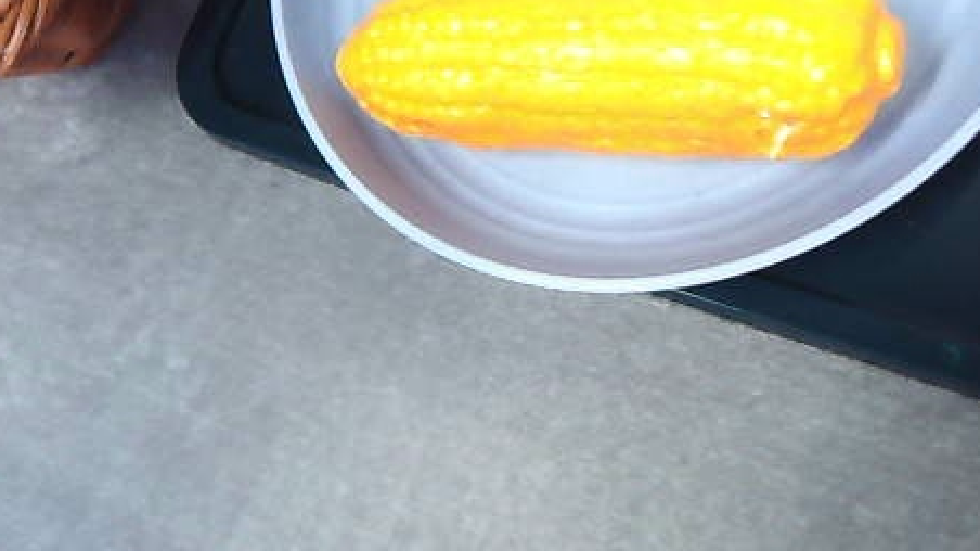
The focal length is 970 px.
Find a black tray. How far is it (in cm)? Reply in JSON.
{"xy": [978, 287], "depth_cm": 23.0}
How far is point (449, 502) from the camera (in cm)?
26.4
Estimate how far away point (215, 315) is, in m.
0.295
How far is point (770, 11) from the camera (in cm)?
20.7
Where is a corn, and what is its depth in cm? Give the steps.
Location: (651, 55)
Edges: (339, 57), (903, 57)
Size in pixels = 903 − 339 = 564 px
Actual size ≈ 13.3 cm
Depth = focal length × actual size / size in pixels = 970 × 13.3 / 564 = 22.9 cm
